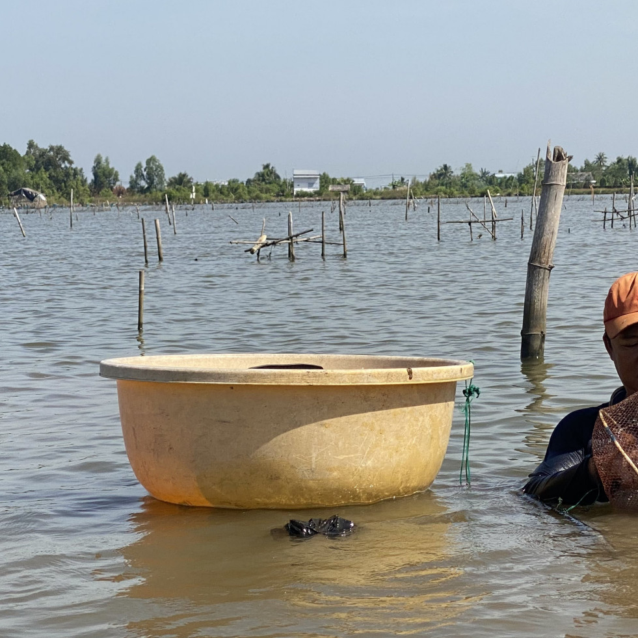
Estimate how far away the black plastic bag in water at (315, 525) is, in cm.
518.8
